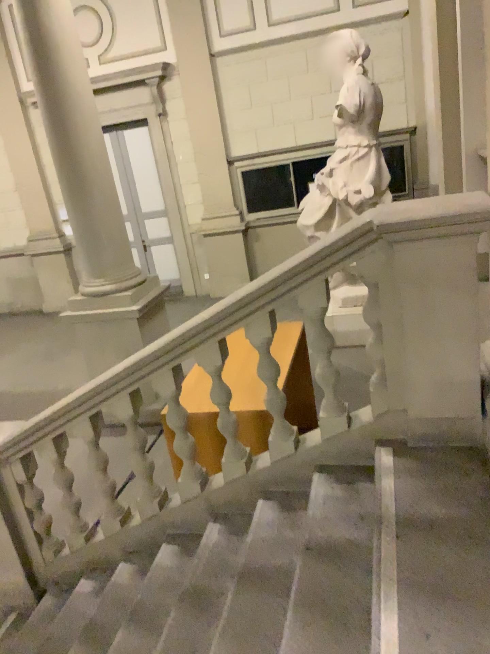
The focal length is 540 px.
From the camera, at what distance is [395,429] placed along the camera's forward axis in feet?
8.14

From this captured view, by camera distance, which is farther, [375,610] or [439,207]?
[439,207]

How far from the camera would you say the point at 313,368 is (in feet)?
8.43

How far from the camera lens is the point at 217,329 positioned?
2.54 metres

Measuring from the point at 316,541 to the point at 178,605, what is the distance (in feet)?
2.39

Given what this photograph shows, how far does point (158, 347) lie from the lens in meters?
2.69

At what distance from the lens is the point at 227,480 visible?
2.91 metres

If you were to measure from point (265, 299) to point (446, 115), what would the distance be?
2810mm

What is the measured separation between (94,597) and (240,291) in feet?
6.36

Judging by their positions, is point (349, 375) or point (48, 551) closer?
point (349, 375)

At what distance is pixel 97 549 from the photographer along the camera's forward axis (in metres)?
3.27

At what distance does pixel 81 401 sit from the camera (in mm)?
2891

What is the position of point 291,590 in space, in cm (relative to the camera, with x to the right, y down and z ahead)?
(17, 99, 200)

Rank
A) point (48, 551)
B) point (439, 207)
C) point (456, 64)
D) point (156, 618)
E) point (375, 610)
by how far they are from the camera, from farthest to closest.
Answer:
point (456, 64) > point (48, 551) > point (156, 618) > point (439, 207) > point (375, 610)

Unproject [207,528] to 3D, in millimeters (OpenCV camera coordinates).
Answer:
(-194, 1092, 2848)

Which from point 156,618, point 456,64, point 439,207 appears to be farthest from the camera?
point 456,64

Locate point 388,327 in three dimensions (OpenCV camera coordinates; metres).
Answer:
(0.62, 0.03, 2.33)

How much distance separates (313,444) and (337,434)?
0.43 ft

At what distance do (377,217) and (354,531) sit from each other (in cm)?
125

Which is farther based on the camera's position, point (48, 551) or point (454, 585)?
point (48, 551)

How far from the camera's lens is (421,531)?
6.39ft

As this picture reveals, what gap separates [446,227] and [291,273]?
2.16 ft

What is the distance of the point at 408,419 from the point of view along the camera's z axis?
243cm
